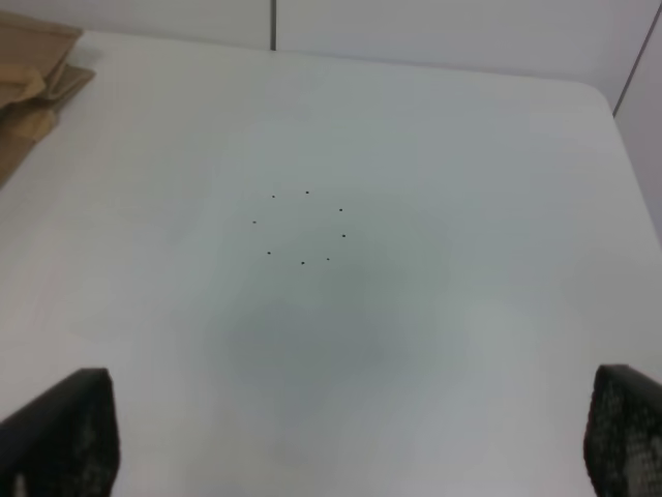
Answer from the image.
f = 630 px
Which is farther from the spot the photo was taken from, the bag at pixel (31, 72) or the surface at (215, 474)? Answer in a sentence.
When the bag at pixel (31, 72) and the surface at (215, 474) are compared by camera distance, the farther is the bag at pixel (31, 72).
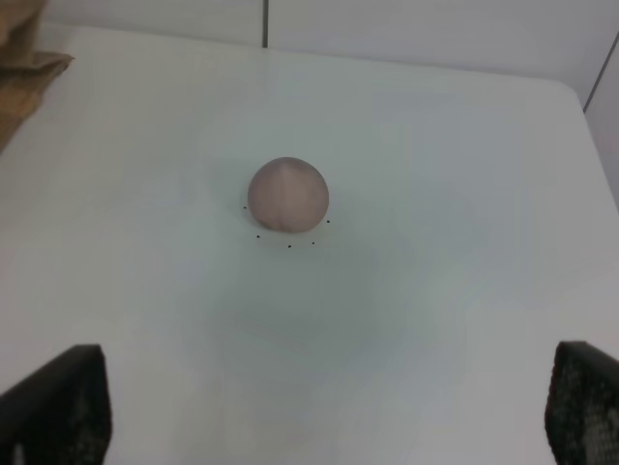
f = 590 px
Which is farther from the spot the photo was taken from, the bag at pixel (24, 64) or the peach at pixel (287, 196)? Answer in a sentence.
When the bag at pixel (24, 64) and the peach at pixel (287, 196) are compared by camera distance, the farther is the bag.
